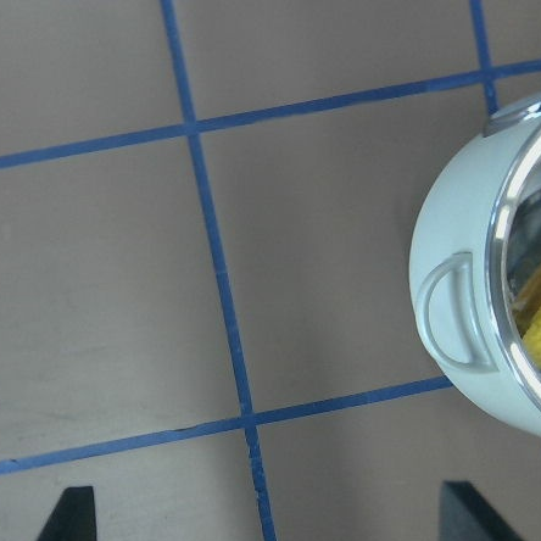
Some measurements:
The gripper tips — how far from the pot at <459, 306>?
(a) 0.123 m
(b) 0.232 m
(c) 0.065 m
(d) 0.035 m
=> (b) 0.232 m
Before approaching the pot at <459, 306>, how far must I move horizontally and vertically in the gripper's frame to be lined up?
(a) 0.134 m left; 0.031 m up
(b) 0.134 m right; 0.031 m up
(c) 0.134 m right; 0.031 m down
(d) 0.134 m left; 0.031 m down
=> (b) 0.134 m right; 0.031 m up
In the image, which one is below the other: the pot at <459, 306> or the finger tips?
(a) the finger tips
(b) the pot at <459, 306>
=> (a) the finger tips
